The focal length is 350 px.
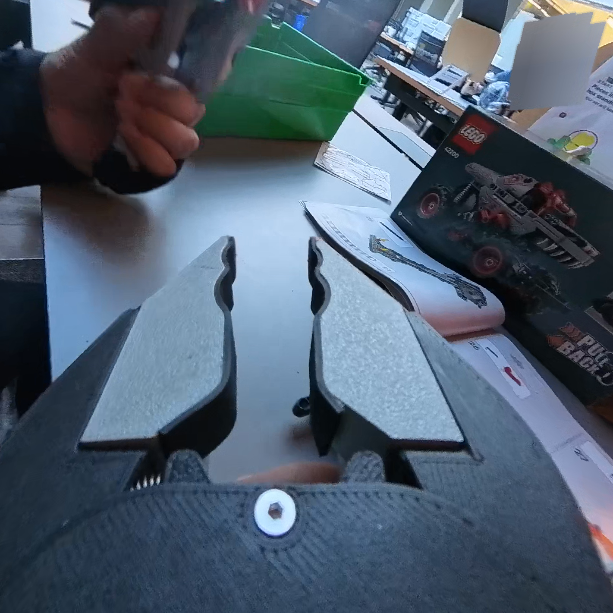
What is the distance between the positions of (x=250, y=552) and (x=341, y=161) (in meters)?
0.519

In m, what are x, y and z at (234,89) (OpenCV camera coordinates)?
(-0.078, -0.237, 0.344)

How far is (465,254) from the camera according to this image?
0.379m

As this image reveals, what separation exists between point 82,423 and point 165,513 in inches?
1.06

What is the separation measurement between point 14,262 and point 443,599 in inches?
52.35

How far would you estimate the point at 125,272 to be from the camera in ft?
0.689

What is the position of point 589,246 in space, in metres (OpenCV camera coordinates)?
(0.229, -0.054, 0.306)

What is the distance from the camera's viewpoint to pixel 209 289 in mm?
100

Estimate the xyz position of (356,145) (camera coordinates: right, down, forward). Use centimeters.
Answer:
(8.1, -28.2, 57.9)

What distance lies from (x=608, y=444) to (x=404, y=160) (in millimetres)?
501

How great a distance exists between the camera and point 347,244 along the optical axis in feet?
1.075

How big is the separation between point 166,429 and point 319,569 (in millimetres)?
34

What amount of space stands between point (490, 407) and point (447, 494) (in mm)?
22

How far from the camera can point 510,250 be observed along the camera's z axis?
34.7 cm

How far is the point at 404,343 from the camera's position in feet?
0.289

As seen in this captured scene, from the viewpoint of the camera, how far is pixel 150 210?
25.7 cm

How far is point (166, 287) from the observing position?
0.099m

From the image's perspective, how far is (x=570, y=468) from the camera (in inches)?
10.63
